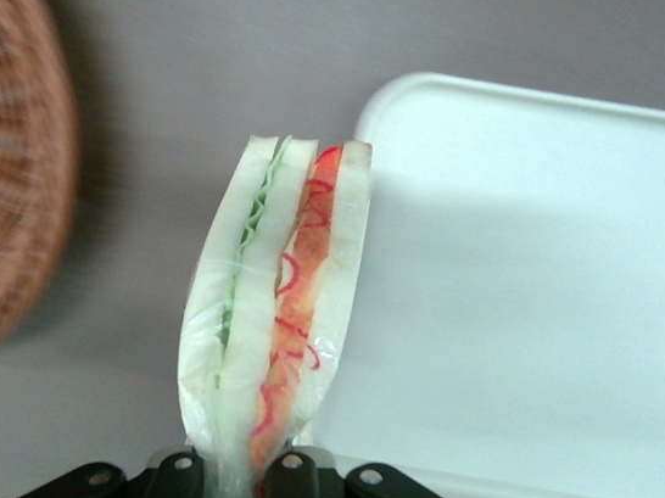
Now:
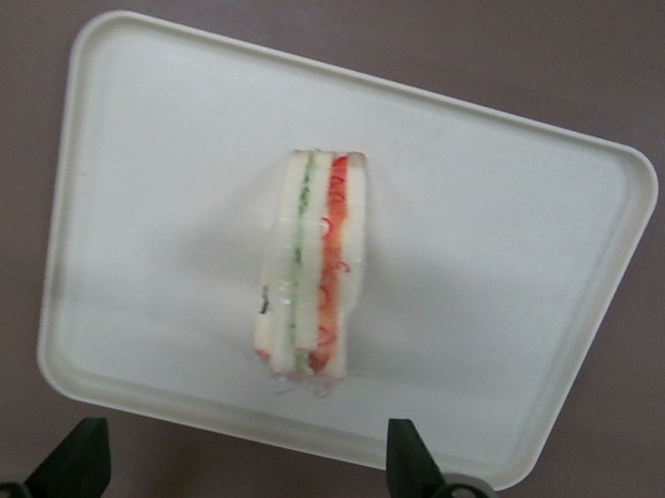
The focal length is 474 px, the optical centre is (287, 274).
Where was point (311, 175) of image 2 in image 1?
moved
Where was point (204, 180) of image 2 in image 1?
[501, 251]
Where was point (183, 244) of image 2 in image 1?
[470, 320]
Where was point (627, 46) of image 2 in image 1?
out of view
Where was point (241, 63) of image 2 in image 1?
[561, 118]
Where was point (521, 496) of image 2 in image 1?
out of view
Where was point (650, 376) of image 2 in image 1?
out of view
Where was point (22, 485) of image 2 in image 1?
on the gripper
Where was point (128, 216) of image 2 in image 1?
[409, 294]
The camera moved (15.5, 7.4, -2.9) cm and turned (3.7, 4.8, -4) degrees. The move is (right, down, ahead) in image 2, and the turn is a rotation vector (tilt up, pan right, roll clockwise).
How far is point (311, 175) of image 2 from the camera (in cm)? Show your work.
Same point in image 1: it moved, so can't triangulate
Depth ≈ 27.8 cm
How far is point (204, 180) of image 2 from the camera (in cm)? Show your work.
Same point in image 1: (501, 251)
Lens distortion: small
Without the rotation = (501, 251) rotated by (-3.7, -4.8, 4) degrees = (455, 295)
Disparity in x = 455 − 204 = 251 px
Pixels from centre = 455 − 287 = 168 px
Depth = (focal length × move right − pixels from centre × move ahead) / disparity = (474 × 15.5 − 168 × (-2.9)) / 251 = (7347 − (-487.2)) / 251 = 7834.2 / 251 = 31.2 cm
